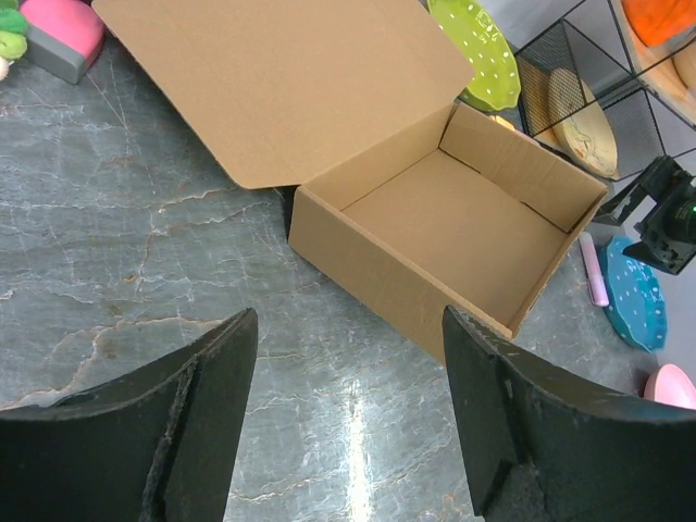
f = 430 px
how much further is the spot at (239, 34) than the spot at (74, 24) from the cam Approx. 0.048 m
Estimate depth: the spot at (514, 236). Approx. 0.434 m
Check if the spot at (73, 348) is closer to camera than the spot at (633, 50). Yes
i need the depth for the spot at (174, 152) Approx. 0.317 m
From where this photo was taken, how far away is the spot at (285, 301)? Approx. 0.338 m
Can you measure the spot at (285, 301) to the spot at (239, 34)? Approx. 0.211 m
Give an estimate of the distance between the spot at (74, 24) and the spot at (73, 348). Approx. 0.212 m
